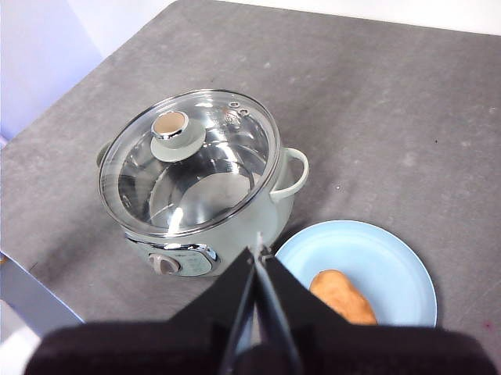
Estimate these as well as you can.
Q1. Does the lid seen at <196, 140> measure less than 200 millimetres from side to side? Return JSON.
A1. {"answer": false}

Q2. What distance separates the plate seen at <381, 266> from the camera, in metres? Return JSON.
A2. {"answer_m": 0.450}

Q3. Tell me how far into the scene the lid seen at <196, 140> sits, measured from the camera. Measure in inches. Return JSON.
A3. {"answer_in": 17.1}

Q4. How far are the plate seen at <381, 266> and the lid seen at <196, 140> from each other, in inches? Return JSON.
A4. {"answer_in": 11.1}

